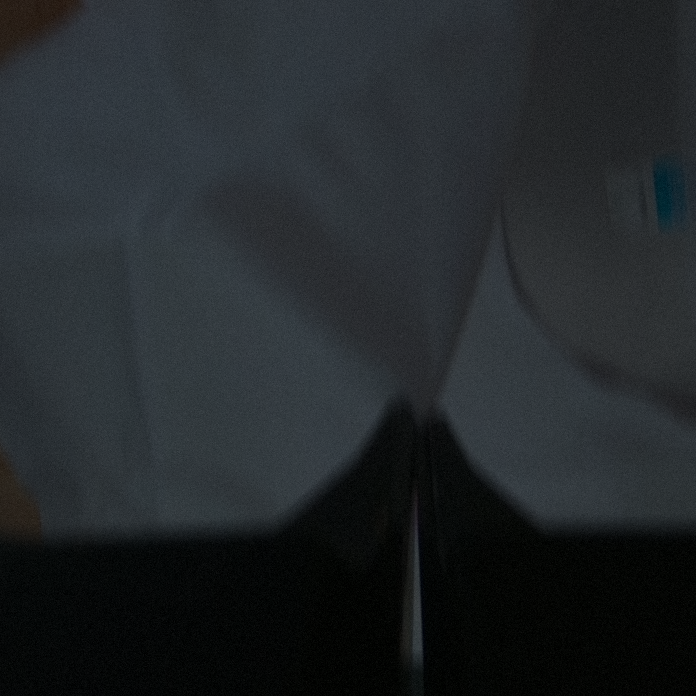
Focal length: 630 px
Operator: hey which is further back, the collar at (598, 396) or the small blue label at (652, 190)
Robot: collar
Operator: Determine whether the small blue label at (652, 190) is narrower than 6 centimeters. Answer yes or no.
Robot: Yes.
